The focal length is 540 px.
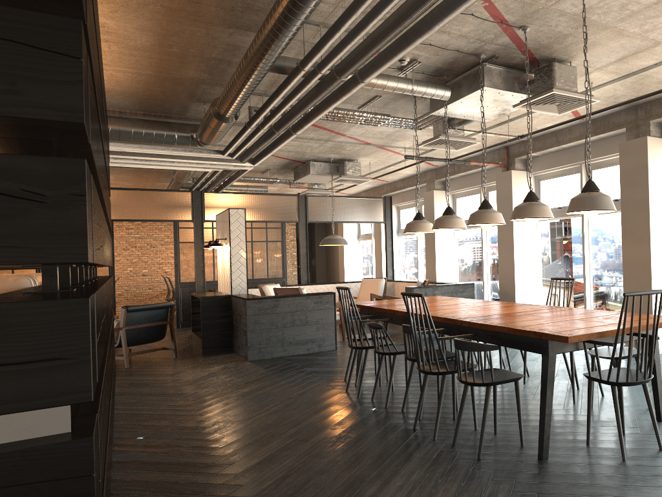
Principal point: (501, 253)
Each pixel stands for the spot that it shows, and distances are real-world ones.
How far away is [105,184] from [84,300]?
2.50 metres

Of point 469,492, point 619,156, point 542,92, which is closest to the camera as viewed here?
point 469,492

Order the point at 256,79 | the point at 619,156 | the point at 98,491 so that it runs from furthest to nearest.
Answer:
the point at 619,156 → the point at 256,79 → the point at 98,491

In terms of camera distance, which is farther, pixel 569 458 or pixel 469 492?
pixel 569 458

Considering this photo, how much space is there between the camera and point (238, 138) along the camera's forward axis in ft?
20.3

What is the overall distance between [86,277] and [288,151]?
531cm

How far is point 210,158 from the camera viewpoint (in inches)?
289

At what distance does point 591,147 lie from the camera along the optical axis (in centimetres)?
785

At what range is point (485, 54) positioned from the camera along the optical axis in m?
4.88

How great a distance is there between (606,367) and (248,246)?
30.0 ft

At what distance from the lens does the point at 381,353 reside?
15.4 feet

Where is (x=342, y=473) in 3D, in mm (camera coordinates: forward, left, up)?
(3234, 950, -1318)

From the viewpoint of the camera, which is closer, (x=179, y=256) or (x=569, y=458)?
(x=569, y=458)

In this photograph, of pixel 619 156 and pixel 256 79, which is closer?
pixel 256 79

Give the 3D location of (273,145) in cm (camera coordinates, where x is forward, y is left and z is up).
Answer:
(669, 285, 134)

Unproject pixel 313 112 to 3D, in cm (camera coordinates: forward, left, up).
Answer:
(527, 185, 139)

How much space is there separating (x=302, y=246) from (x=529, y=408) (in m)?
8.53

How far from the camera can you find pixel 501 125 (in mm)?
7585

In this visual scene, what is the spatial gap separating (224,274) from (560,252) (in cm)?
534

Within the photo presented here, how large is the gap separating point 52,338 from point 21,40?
2.61 feet

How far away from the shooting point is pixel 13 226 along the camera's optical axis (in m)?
1.41

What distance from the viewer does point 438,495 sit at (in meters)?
2.89

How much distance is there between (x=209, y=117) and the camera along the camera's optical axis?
570 centimetres
